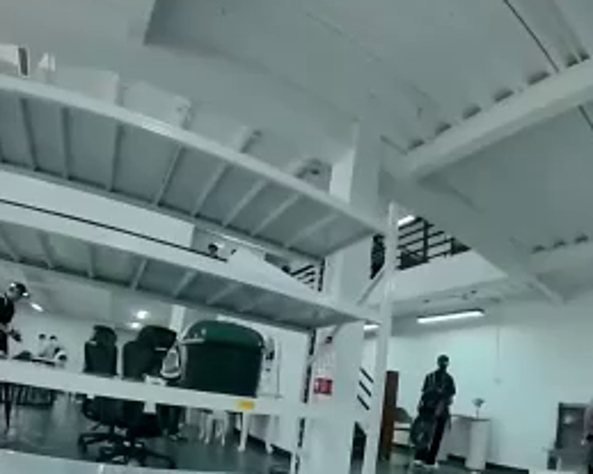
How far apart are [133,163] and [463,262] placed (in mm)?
3581

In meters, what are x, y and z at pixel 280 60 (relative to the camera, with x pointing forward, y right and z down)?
(2.007, -0.095, -1.020)

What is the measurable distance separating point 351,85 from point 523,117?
3.219 ft

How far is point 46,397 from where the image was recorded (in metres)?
4.206

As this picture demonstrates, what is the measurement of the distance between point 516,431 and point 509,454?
1.020 feet

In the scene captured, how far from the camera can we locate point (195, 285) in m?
1.318

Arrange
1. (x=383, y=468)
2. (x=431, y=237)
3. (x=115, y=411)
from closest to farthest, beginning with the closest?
(x=115, y=411) → (x=383, y=468) → (x=431, y=237)

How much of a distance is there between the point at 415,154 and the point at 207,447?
11.101ft

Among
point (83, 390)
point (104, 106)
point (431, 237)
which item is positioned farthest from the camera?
point (431, 237)

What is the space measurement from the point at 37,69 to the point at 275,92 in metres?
5.023

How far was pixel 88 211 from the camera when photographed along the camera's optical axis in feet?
16.409

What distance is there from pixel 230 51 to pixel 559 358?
447.3 cm

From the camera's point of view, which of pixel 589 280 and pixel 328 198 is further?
pixel 589 280

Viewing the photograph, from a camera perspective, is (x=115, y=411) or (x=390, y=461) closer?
(x=115, y=411)

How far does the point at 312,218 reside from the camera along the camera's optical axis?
1.573 metres

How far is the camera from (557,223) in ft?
8.961

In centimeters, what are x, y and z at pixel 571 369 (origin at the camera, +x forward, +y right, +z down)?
(316.0, 325.2, 136.1)

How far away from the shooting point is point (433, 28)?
5.386 feet

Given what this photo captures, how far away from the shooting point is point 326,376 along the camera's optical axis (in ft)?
4.578

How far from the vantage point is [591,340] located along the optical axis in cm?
312.6

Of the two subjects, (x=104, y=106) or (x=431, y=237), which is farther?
(x=431, y=237)

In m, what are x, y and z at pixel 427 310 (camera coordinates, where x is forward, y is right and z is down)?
(4.676, 1.877, 0.991)

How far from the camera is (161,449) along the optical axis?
273.7 cm
